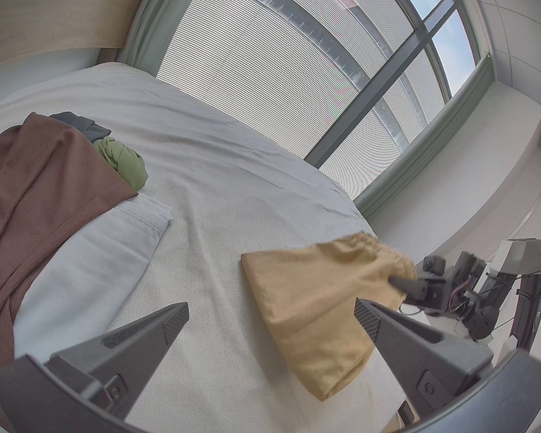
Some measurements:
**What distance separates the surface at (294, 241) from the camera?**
47.1 centimetres

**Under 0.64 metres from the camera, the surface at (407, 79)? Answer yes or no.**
no

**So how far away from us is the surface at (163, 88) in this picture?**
68.4 centimetres

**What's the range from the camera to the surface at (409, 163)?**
151.4 centimetres

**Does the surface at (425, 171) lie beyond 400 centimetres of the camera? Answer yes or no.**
no

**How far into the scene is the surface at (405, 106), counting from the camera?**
120.7 centimetres

